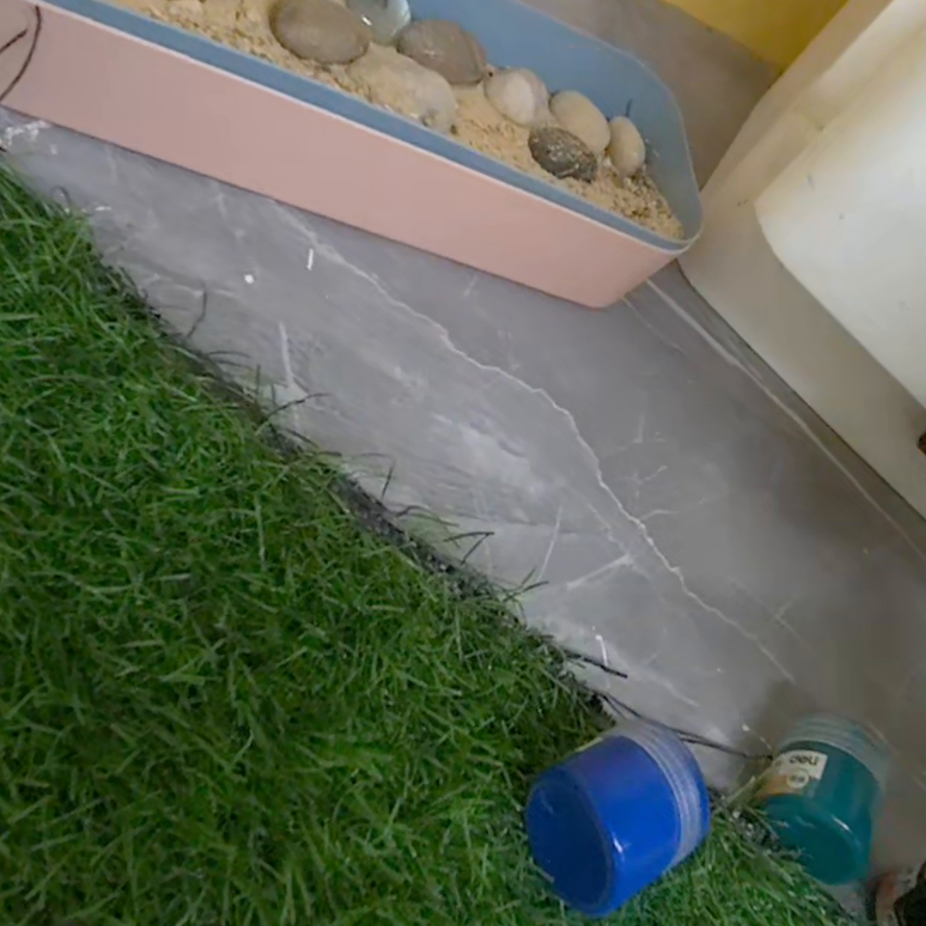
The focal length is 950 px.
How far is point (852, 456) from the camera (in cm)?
41.1
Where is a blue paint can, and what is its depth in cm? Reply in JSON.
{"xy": [617, 807], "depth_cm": 21.5}
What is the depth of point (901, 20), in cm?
33.2
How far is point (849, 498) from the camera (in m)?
0.40
